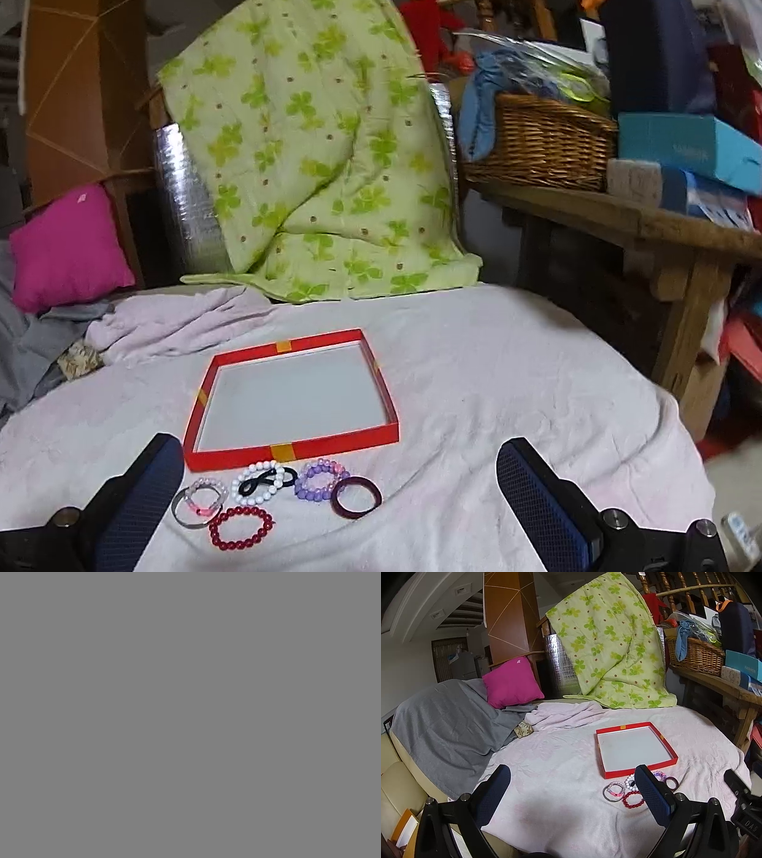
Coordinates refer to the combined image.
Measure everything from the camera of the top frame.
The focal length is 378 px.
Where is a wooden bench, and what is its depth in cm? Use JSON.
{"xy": [638, 219], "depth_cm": 39.2}
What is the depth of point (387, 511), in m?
0.34
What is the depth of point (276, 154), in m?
1.04
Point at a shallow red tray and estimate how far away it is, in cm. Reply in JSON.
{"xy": [294, 451], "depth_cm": 42.3}
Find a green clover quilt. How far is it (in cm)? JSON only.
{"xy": [307, 139], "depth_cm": 102.3}
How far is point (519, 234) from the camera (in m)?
1.20
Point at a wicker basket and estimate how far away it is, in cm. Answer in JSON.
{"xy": [533, 139], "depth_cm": 68.7}
